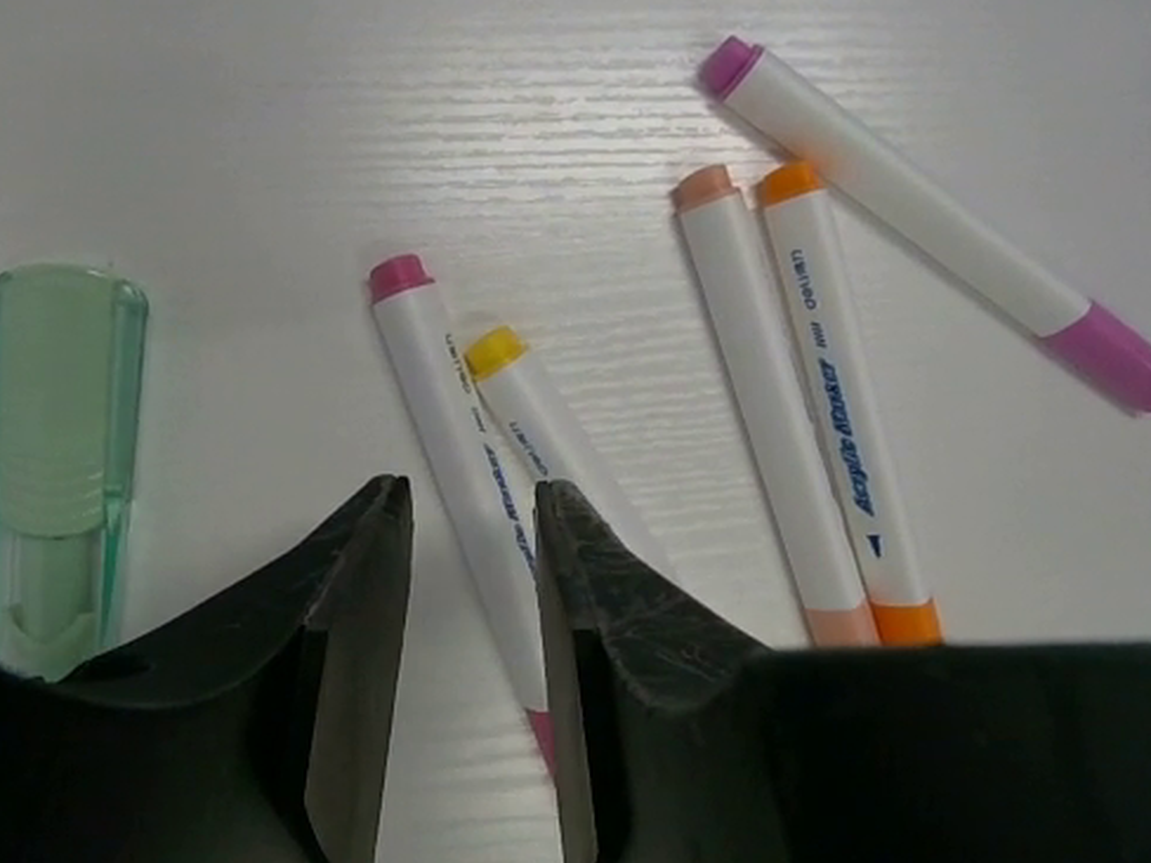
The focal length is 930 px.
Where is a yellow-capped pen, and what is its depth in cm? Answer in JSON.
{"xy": [529, 420], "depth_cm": 18.2}
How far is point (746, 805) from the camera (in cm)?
3.6
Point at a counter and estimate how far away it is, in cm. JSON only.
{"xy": [333, 5], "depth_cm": 18.0}
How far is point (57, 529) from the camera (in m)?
0.166
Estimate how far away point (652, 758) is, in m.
0.047
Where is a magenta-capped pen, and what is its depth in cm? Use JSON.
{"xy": [446, 418], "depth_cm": 18.1}
